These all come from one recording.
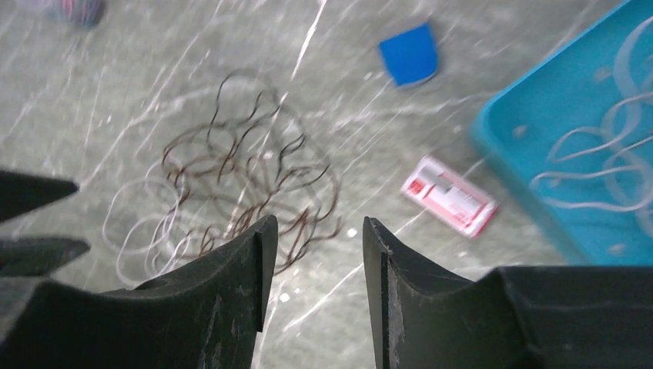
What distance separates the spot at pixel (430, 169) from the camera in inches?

11.0 in

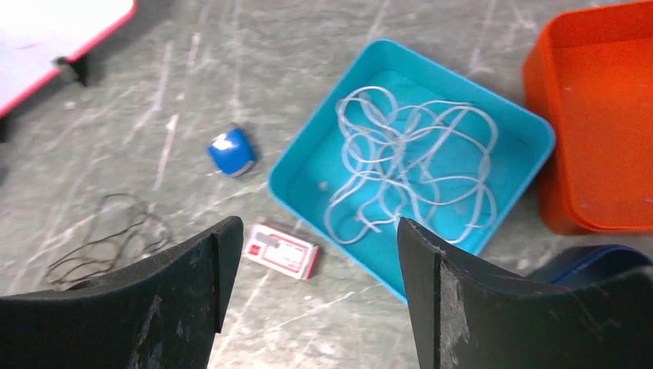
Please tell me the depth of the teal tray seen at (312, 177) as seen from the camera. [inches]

14.0 in

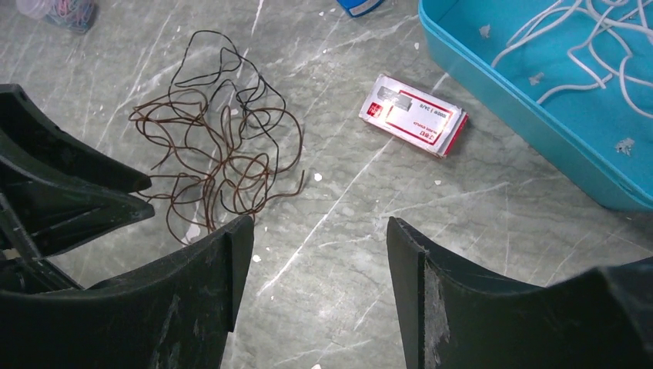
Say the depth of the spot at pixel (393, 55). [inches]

10.5 in

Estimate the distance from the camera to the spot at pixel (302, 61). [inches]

11.8 in

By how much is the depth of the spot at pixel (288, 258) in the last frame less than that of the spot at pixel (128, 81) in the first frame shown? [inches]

3.3 in

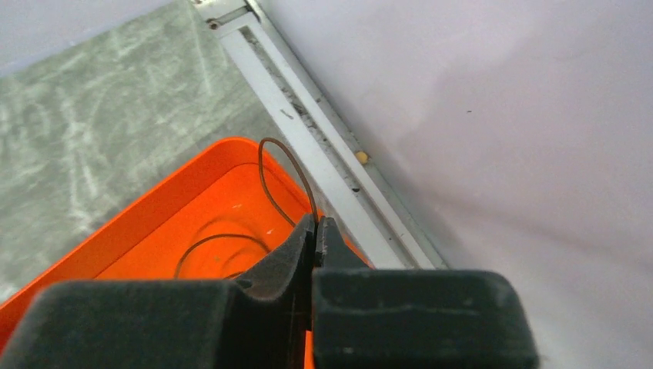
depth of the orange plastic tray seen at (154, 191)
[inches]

7.0 in

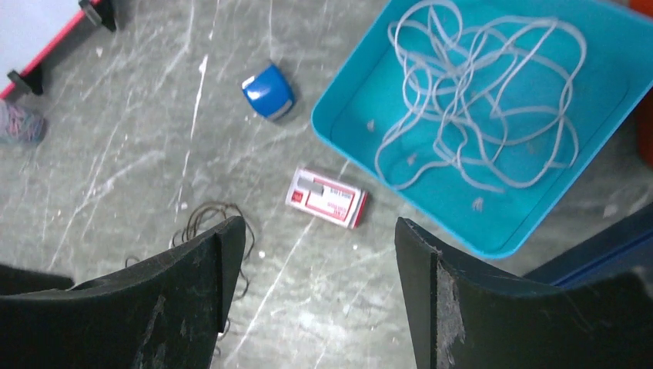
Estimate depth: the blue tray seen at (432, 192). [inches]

11.5 in

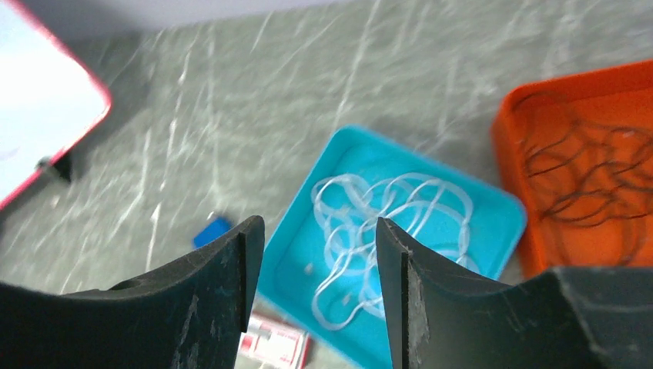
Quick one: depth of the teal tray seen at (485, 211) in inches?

12.5 in

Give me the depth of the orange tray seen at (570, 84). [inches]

11.6 in

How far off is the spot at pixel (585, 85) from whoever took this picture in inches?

11.7 in

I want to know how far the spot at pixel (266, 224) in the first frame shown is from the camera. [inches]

5.1 in

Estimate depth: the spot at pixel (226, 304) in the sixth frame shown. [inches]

3.7 in

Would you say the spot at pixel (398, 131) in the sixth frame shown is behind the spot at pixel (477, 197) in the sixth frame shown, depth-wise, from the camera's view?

yes

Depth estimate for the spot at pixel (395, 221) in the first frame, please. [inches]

11.9 in

